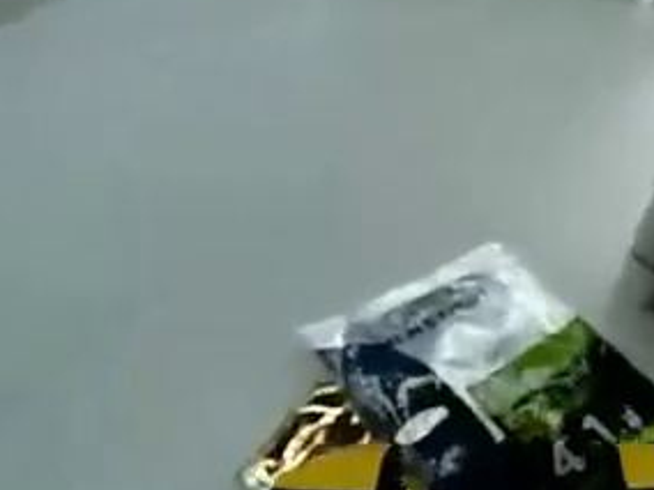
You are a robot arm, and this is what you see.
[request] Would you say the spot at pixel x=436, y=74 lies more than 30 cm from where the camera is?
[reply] Yes
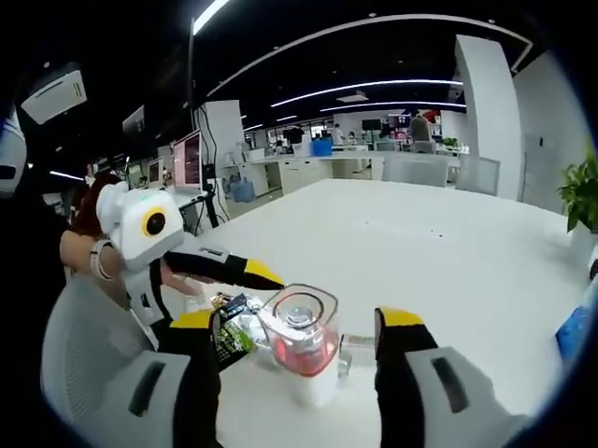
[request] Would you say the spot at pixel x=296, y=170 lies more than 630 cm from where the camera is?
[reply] No
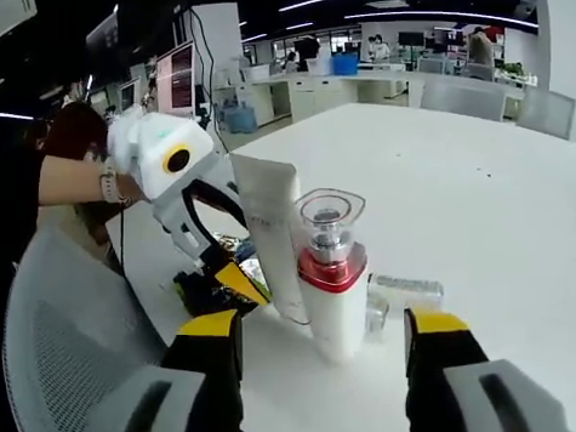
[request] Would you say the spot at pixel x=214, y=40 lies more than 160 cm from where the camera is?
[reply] Yes
